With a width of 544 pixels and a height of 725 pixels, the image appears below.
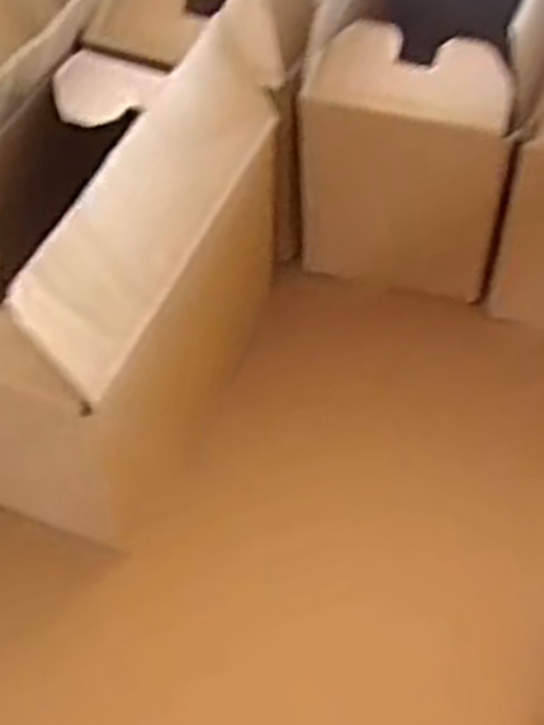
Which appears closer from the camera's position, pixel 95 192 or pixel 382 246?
pixel 95 192

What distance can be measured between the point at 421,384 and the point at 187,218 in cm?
27.1

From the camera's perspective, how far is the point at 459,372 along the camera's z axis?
0.717 m

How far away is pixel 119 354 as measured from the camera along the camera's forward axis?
1.581 feet

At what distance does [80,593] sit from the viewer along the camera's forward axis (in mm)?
698

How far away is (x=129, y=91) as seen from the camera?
0.587 m

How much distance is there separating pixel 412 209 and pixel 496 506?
0.808ft

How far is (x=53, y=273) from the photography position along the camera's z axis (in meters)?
0.448

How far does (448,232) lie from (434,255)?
20mm

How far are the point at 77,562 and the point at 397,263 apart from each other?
0.317 meters

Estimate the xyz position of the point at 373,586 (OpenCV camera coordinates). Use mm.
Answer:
(85, 187, 780)

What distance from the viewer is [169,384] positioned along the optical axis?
0.549m

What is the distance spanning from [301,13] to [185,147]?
0.119 metres

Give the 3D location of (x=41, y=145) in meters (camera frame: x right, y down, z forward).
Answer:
(-0.123, -0.115, 0.556)

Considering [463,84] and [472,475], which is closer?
[463,84]

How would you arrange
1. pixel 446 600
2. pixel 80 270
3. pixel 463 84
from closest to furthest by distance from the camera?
pixel 80 270 → pixel 463 84 → pixel 446 600

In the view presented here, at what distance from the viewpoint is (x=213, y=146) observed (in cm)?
54.3

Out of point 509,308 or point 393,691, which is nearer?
point 509,308

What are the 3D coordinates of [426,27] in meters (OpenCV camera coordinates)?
(0.114, -0.238, 0.723)

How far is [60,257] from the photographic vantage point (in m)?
0.452

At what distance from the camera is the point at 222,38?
550mm

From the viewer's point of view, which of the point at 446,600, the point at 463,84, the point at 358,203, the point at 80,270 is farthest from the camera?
the point at 446,600

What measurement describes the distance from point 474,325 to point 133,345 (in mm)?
302
